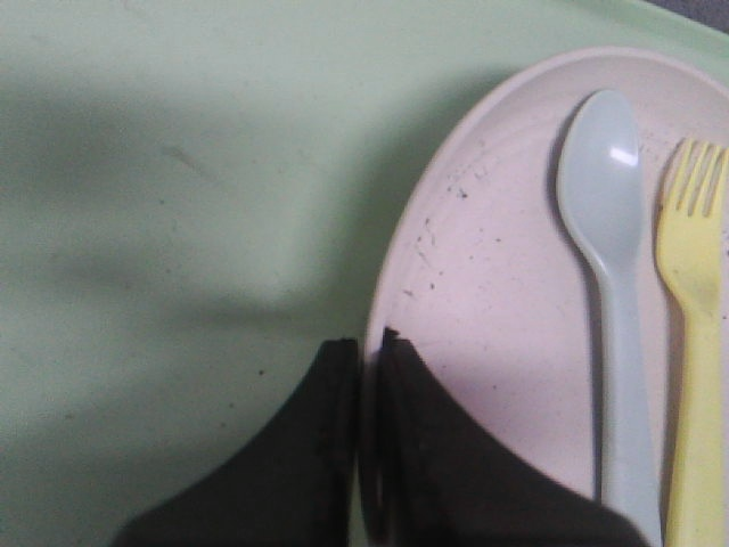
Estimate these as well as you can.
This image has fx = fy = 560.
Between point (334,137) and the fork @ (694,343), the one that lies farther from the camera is the fork @ (694,343).
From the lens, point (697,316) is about 20 centimeters away.
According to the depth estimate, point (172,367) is 12 centimeters from the camera.
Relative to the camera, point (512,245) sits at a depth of 17 centimeters.
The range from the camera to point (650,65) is 18 centimeters.
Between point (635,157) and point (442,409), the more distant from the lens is point (635,157).
